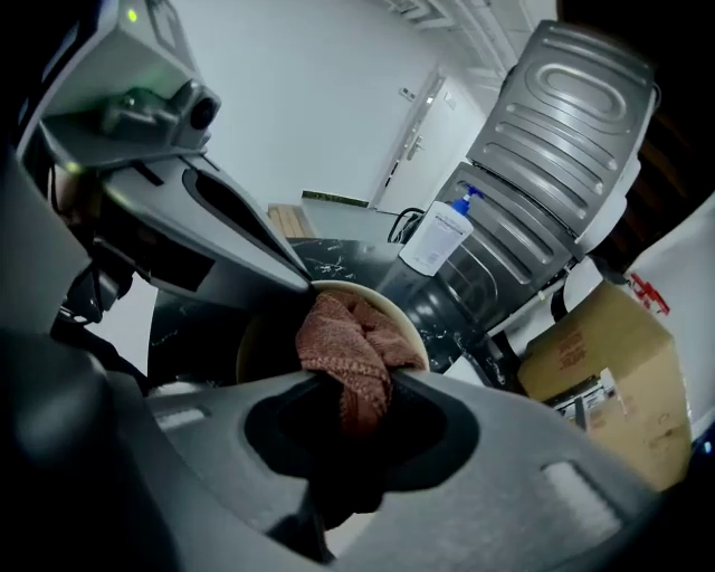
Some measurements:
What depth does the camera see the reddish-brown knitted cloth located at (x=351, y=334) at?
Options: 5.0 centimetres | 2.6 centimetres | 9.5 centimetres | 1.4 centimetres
9.5 centimetres
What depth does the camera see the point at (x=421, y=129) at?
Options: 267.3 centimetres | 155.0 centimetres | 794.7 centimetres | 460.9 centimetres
155.0 centimetres
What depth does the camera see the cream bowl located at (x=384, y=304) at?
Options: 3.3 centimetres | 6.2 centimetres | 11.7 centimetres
11.7 centimetres
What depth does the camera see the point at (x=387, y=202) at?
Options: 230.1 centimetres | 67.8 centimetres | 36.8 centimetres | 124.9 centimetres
230.1 centimetres
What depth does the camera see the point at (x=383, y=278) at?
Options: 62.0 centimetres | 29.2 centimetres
29.2 centimetres
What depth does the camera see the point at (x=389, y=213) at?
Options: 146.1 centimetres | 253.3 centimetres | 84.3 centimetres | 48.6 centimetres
253.3 centimetres
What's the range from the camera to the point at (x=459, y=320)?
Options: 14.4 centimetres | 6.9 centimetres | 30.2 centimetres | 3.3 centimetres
30.2 centimetres
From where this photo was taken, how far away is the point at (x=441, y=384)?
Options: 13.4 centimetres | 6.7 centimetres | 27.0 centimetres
6.7 centimetres
